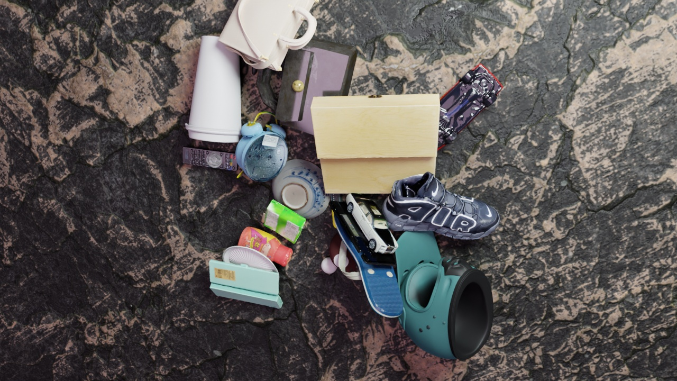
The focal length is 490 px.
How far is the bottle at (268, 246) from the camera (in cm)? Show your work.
Opposite edges: (241, 233), (291, 257)
True span ≈ 13.8 cm
Span in pixels = √((291 − 241)² + (257 − 233)²) = 55 px
Depth = focal length × true span ÷ span in pixels = 490 × 13.8 ÷ 55 = 122.9 cm
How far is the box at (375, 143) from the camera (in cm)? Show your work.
Opposite edges: (314, 141), (438, 141)
True span ≈ 26.0 cm
Span in pixels = 438 − 314 = 124 px
Depth = focal length × true span ÷ span in pixels = 490 × 26.0 ÷ 124 = 102.7 cm
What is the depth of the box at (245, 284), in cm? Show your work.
Opposite edges: (209, 275), (279, 290)
True span ≈ 18.1 cm
Span in pixels = √((279 − 209)² + (290 − 275)²) = 72 px
Depth = focal length × true span ÷ span in pixels = 490 × 18.1 ÷ 72 = 123.2 cm
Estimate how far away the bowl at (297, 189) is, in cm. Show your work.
Opposite edges: (277, 175), (327, 206)
True span ≈ 14.0 cm
Span in pixels = √((327 − 277)² + (206 − 175)²) = 59 px
Depth = focal length × true span ÷ span in pixels = 490 × 14.0 ÷ 59 = 116.3 cm
